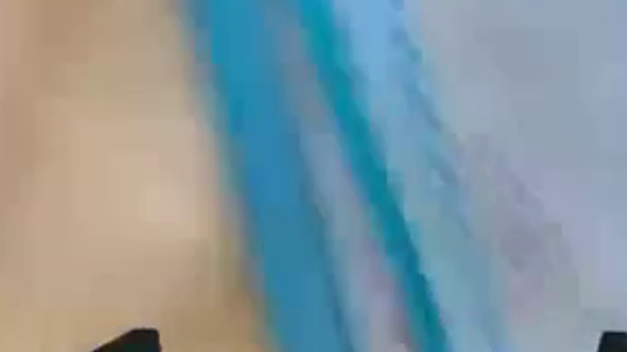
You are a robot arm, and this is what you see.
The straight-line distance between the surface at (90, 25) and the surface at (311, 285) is 7.5 centimeters.
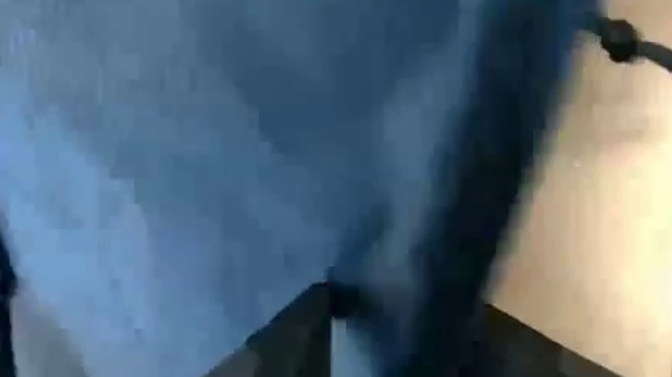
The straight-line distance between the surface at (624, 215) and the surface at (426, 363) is 7.5 centimeters.
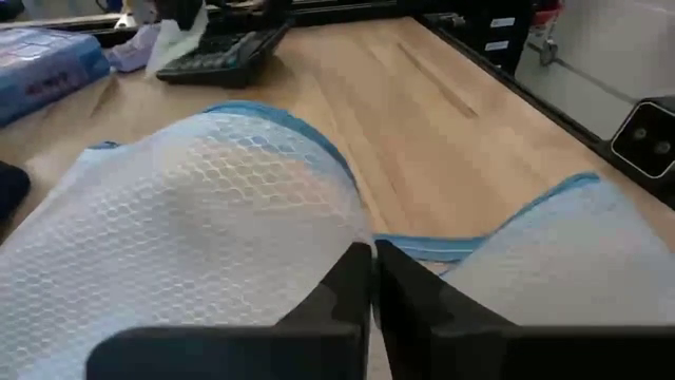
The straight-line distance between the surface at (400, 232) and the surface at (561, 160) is 16.2 centimeters.
